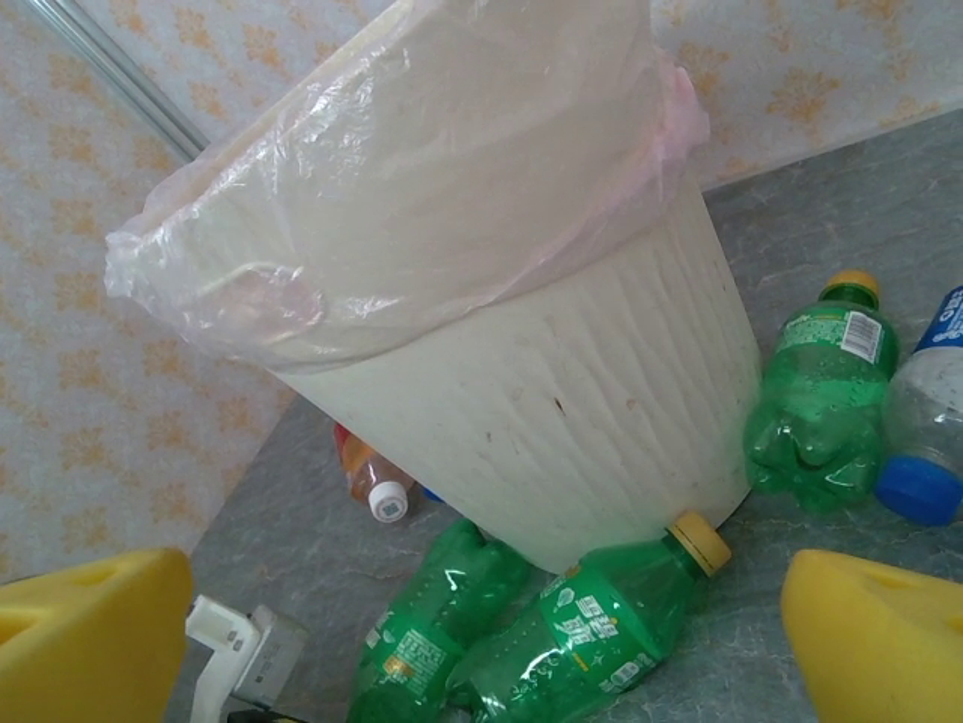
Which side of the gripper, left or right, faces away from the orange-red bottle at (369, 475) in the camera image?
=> right
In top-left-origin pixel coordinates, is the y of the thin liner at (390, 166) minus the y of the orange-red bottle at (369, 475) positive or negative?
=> negative
